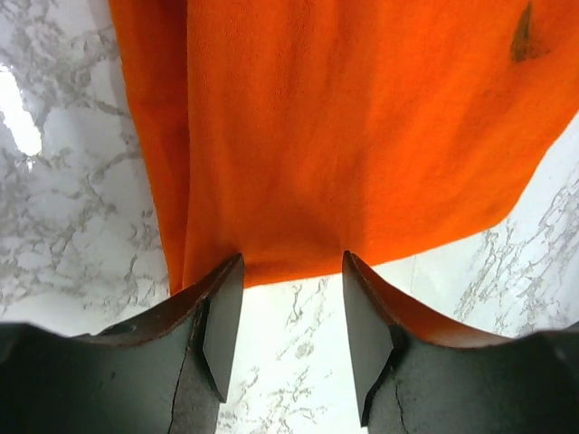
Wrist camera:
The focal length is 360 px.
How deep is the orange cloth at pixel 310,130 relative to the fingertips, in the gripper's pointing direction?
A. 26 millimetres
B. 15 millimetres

A

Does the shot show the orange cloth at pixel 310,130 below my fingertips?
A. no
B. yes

A

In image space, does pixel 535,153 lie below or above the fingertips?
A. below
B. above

B

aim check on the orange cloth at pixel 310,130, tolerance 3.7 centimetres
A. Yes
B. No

B

